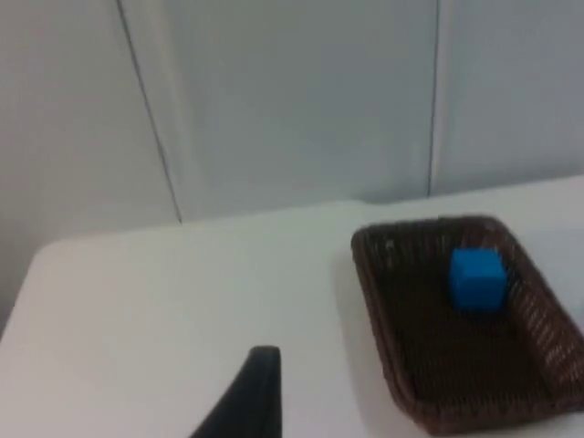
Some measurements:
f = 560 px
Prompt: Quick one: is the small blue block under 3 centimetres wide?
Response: No.

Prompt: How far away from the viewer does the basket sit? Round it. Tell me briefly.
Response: The basket lies at roughly 58 centimetres from the camera.

